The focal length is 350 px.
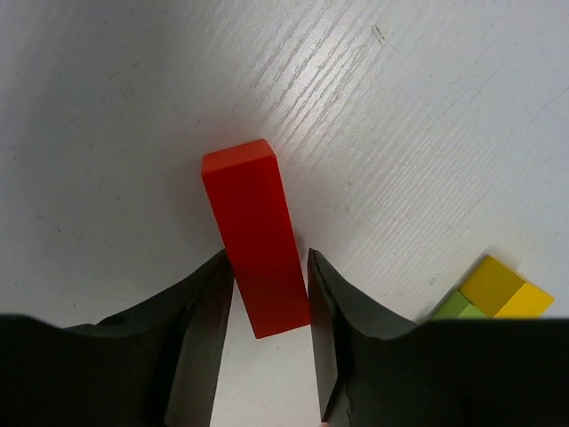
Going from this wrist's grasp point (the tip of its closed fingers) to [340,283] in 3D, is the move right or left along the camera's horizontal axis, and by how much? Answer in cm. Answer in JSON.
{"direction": "right", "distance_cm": 2.3}

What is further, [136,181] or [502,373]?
[136,181]

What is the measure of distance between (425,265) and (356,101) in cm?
9.1

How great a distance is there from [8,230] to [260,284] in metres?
0.099

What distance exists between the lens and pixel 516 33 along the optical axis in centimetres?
13.5

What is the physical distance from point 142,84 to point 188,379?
0.096m

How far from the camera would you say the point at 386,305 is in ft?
0.596

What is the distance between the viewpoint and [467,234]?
17.2cm

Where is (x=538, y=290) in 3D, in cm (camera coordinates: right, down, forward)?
(12.0, 3.4, 16.3)

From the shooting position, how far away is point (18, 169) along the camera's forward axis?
124 mm

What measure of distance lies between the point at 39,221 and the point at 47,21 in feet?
0.231

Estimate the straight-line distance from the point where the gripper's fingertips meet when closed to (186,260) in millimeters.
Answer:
36

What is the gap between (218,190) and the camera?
115 mm

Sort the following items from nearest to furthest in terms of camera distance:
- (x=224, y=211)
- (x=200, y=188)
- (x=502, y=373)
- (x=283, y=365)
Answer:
(x=502, y=373) < (x=224, y=211) < (x=200, y=188) < (x=283, y=365)

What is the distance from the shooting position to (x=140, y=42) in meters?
0.114

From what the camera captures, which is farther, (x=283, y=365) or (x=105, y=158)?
(x=283, y=365)

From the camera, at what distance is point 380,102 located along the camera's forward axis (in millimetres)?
137

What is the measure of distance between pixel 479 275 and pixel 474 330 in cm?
16.7

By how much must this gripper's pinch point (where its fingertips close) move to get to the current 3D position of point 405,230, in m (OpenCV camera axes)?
(0.063, -0.011, 0.015)

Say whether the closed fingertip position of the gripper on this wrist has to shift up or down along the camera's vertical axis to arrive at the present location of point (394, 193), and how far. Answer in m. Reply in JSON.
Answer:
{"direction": "up", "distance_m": 0.028}

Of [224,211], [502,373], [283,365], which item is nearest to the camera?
[502,373]

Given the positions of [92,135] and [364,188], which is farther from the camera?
[364,188]

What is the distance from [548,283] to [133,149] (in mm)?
227

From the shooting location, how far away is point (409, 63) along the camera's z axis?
0.434ft

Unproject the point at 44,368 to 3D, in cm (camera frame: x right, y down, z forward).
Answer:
(-2.6, 1.6, 3.7)

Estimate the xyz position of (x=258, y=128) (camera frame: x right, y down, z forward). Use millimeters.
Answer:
(-10, -34, 133)

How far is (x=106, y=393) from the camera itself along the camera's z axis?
0.050 meters
